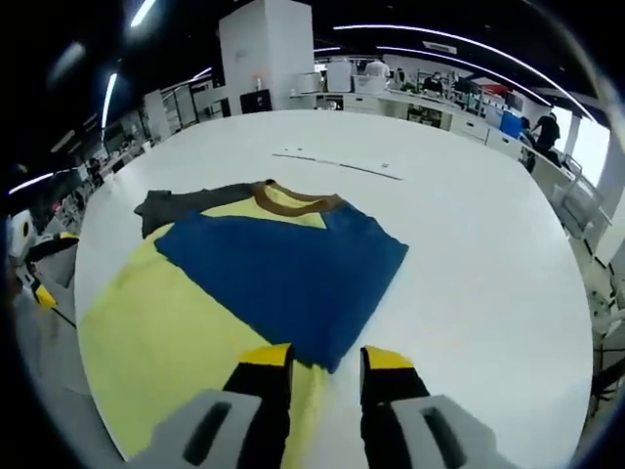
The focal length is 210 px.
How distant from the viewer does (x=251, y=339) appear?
151 mm

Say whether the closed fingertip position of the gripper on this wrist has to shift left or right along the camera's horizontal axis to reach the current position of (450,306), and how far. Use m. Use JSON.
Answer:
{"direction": "right", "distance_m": 0.109}

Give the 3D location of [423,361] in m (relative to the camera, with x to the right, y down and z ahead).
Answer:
(0.080, 0.087, 0.133)

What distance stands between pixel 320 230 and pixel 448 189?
25.3cm

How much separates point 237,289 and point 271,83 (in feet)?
9.15

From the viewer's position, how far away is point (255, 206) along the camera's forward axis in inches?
10.83

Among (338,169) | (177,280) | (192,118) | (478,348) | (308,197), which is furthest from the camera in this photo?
(192,118)

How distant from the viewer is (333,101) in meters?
2.71

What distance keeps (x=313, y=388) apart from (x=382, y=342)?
6.4 cm

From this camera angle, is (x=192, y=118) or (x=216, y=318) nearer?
(x=216, y=318)

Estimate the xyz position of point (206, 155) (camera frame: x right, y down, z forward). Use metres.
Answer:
(-0.351, -0.289, 0.504)

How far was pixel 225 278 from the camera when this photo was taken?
18.9 cm

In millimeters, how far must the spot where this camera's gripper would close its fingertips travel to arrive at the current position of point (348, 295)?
49

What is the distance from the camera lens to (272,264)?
199 mm

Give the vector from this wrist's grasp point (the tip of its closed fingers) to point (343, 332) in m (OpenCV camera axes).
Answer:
(0.005, 0.008, 0.023)

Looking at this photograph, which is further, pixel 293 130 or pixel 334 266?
pixel 293 130

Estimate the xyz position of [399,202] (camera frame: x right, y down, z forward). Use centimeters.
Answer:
(11.0, -6.9, 27.5)

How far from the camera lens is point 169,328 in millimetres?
153

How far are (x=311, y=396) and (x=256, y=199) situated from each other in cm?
26.2

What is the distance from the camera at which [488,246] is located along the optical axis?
8.23 inches

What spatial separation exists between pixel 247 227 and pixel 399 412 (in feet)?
0.78

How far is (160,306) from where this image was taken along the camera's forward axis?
0.17 meters

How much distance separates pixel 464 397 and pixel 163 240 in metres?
0.39

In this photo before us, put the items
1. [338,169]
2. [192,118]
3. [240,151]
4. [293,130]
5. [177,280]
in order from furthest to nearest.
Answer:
[192,118]
[293,130]
[240,151]
[338,169]
[177,280]

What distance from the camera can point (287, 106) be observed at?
2.23 meters

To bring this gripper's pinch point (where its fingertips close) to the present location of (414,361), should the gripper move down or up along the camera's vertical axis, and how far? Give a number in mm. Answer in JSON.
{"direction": "down", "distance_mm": 31}
